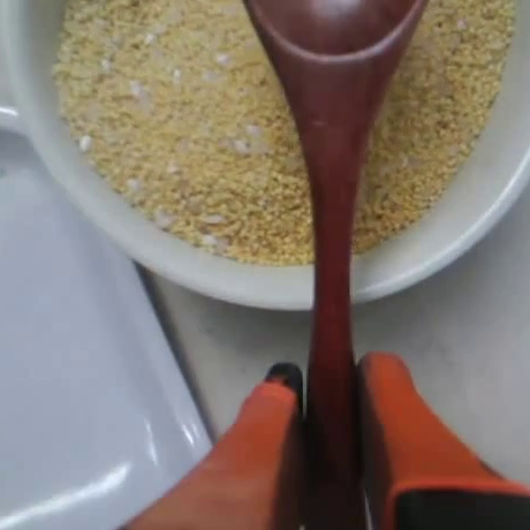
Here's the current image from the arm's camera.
**Question:** If you stuck a marker halfway between the grain located at (179, 126) and the spoon located at (331, 174), which side of the marker would the grain located at (179, 126) be on, right or left?
A. right
B. left
**Answer:** B. left

**Question:** Would a robot that believes the grain located at (179, 126) is further right than the spoon located at (331, 174) in this view be mistaken?
A. yes
B. no
**Answer:** A. yes

